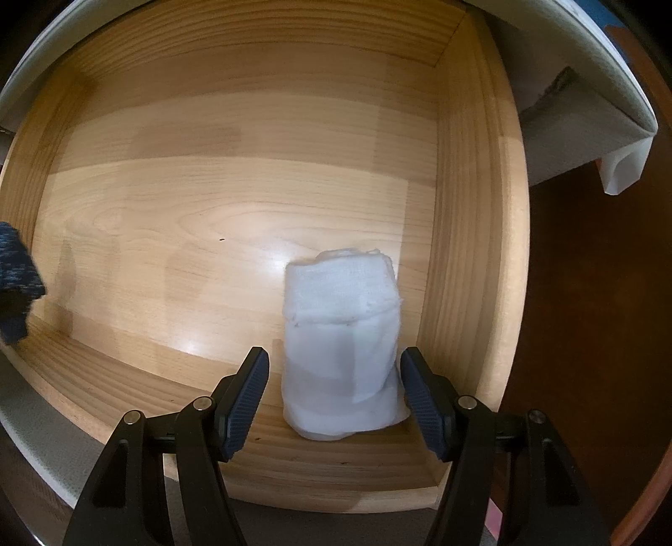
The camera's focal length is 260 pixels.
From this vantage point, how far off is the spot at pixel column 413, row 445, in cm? 13.4 cm
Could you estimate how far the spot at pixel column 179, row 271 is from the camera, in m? 0.157 m
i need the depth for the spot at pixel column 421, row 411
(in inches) 3.5 in
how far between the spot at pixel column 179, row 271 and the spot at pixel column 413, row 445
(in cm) 19.3 cm
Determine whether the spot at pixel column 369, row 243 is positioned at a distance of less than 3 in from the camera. nope
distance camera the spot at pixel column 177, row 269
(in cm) 15.7 cm
